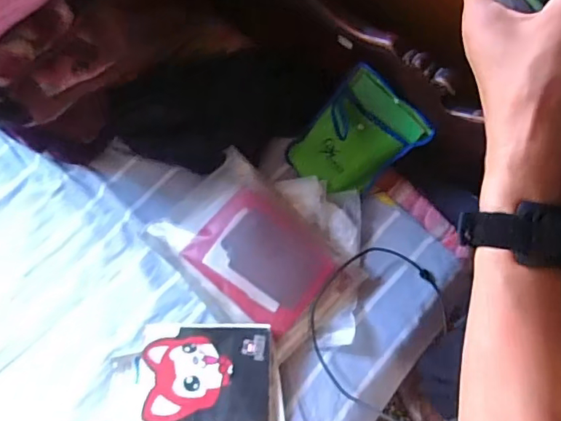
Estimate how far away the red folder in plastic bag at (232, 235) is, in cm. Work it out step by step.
Opposite edges: (188, 193), (307, 313)
Real size ≈ 28.1 cm
Size in pixels = √((307 - 188)² + (313 - 193)²) = 169 px
Focal length ≈ 510 px
Distance = focal length × real size / size in pixels = 510 × 28.1 / 169 = 84.8 cm
